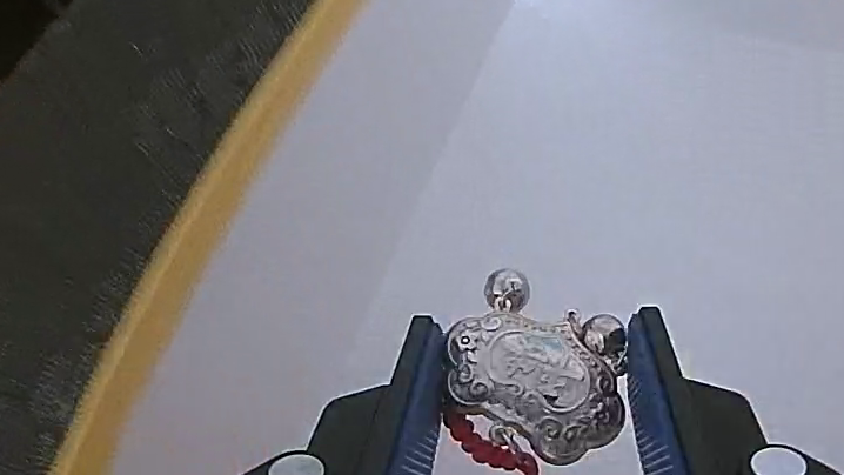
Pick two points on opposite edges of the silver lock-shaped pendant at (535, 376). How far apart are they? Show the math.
Physical size: about 2.5 cm
Edges: (503, 443), (568, 311)
Apparent size = sqrt((568 - 503)^2 + (443 - 311)^2) = 147 px
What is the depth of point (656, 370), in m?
0.100
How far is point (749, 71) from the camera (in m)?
0.291
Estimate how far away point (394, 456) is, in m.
0.082
